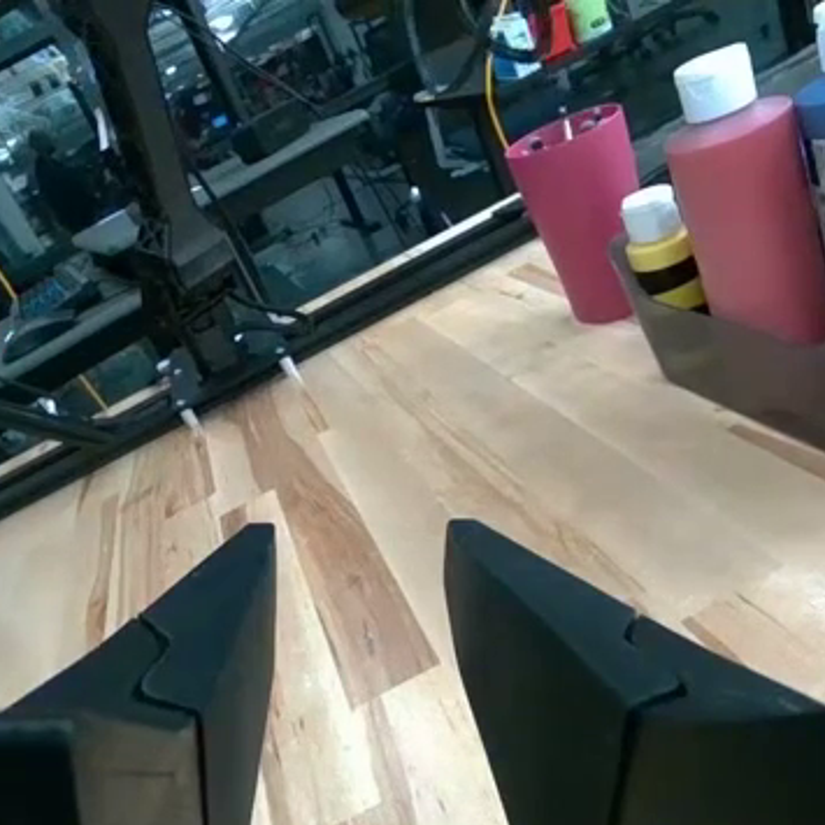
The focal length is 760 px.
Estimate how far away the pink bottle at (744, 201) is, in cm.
32.7
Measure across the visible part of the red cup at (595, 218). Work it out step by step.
Actual size ≈ 13.8 cm
Edges: (559, 122), (630, 311)
Size in the image = √((630 − 559)² + (311 − 122)²) = 202 px
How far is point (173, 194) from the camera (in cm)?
64.5
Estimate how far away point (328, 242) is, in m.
4.030
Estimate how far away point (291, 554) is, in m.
0.458
